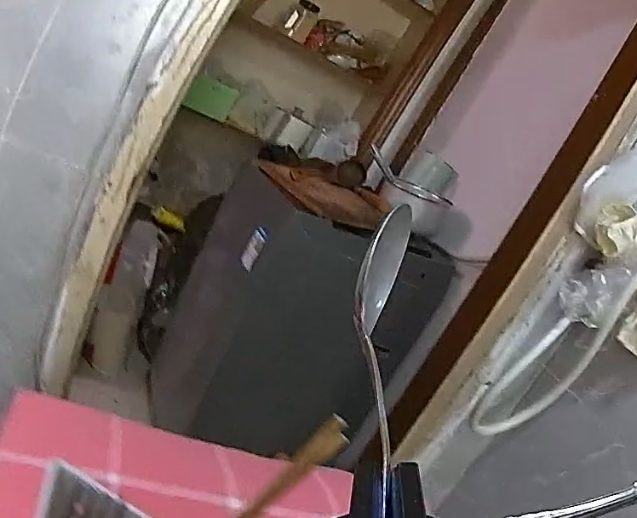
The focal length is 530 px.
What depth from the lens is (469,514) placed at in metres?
0.957

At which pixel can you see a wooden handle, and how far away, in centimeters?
(264, 507), 19.5 centimeters

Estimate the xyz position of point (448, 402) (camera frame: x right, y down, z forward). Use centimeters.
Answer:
(25.2, 27.8, 97.3)

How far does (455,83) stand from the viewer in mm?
1796

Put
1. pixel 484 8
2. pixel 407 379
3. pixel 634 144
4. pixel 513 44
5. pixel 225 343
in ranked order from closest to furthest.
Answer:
pixel 634 144 < pixel 225 343 < pixel 407 379 < pixel 513 44 < pixel 484 8

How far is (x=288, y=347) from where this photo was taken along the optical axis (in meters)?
1.244

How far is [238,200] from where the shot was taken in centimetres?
143.8

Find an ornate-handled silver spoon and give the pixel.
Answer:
(629, 498)

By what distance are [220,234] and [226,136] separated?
1.990 feet

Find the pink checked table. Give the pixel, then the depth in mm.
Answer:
(153, 455), 408 mm

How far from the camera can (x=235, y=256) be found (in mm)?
1315

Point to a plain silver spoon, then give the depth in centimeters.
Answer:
(377,296), 13.1 centimeters

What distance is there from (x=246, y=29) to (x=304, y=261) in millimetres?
1152

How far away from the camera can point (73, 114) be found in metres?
0.599

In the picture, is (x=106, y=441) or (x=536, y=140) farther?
(x=536, y=140)

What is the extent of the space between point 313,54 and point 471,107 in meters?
0.647

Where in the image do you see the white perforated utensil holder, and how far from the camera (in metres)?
[95, 516], 0.180 metres

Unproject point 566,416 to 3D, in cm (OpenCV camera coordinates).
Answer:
(45.6, 28.2, 85.8)

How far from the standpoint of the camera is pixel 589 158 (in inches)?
34.46

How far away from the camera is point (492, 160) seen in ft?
4.714

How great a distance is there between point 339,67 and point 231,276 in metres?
1.061

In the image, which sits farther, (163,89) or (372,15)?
(372,15)
